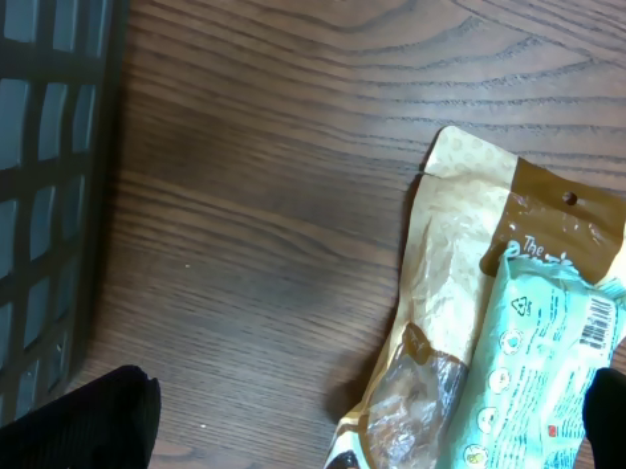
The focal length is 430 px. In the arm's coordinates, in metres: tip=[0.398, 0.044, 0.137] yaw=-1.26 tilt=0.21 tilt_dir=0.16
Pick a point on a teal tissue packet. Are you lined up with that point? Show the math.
Teal tissue packet: at (555, 322)
Spot straight below the gripper: (347, 236)
Gap right in the picture: about 0.099 m
Gap up in the picture: about -0.032 m
Picture right, in the arm's axes = (cos(yaw), sin(yaw)) = (cos(-1.26), sin(-1.26)) = (0.306, -0.952)
Picture up, in the arm's axes = (-sin(yaw), cos(yaw)) = (0.952, 0.306)
Move = gap right * picture right + gap up * picture up = 0.099 * (0.306, -0.952) + (-0.032) * (0.952, 0.306) = (0.000, -0.104) m
Goal = tip + move = (0.398, 0.044) + (0.000, -0.104) = (0.398, -0.060) m
Distance to move = sqrt(0.000^2 + (-0.104)^2) = 0.104 m
Lined up (within 0.02 m)? 0.104 >= 0.02, so no
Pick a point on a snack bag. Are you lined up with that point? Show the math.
Snack bag: at (498, 207)
Spot straight below the gripper: (347, 236)
Gap right in the picture: about 0.074 m
Gap up in the picture: about 0.019 m
Picture right, in the arm's axes = (cos(yaw), sin(yaw)) = (cos(-1.26), sin(-1.26)) = (0.306, -0.952)
Picture up, in the arm's axes = (-sin(yaw), cos(yaw)) = (0.952, 0.306)
Move = gap right * picture right + gap up * picture up = 0.074 * (0.306, -0.952) + 0.019 * (0.952, 0.306) = (0.041, -0.065) m
Goal = tip + move = (0.398, 0.044) + (0.041, -0.065) = (0.439, -0.021) m
Distance to move = sqrt(0.041^2 + (-0.065)^2) = 0.077 m
Lined up (within 0.02 m)? 0.077 >= 0.02, so no
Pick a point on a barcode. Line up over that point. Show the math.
Barcode: at (598, 323)
Spot straight below the gripper: (347, 236)
Gap right in the picture: about 0.125 m
Gap up in the picture: about -0.036 m
Picture right, in the arm's axes = (cos(yaw), sin(yaw)) = (cos(-1.26), sin(-1.26)) = (0.306, -0.952)
Picture up, in the arm's axes = (-sin(yaw), cos(yaw)) = (0.952, 0.306)
Move = gap right * picture right + gap up * picture up = 0.125 * (0.306, -0.952) + (-0.036) * (0.952, 0.306) = (0.004, -0.130) m
Goal = tip + move = (0.398, 0.044) + (0.004, -0.130) = (0.402, -0.086) m
Distance to move = sqrt(0.004^2 + (-0.130)^2) = 0.130 m
Lined up before moving (within 0.02 m)? 0.130 >= 0.02, so no
